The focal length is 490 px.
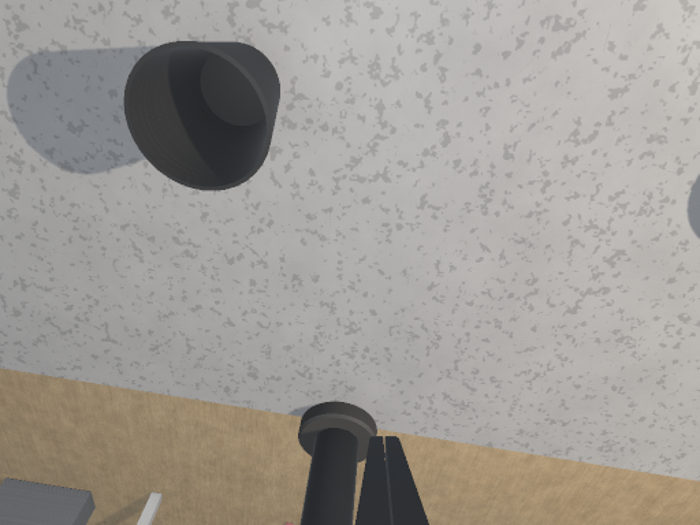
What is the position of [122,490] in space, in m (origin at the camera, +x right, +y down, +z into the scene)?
(-0.964, 0.964, 2.076)

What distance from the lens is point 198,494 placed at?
2.042m

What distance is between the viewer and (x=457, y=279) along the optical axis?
0.448 meters

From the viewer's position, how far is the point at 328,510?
459 mm

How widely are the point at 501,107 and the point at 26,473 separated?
247.6 cm

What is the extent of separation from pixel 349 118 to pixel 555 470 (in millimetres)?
1788

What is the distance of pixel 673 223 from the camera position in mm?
400

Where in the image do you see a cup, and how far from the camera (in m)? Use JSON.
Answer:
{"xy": [203, 111], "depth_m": 0.370}

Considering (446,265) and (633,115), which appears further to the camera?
(446,265)

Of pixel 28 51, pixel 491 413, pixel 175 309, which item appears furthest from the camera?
pixel 491 413

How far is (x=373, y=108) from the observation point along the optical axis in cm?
37.2

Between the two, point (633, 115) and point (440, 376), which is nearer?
point (633, 115)

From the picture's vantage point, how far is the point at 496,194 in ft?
1.313

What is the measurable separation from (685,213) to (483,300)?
17.5 cm

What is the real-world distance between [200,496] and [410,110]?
2117mm

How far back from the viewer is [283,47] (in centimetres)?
35.4

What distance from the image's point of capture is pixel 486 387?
517 mm

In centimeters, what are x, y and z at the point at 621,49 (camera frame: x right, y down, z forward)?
(18.6, -14.6, 33.6)
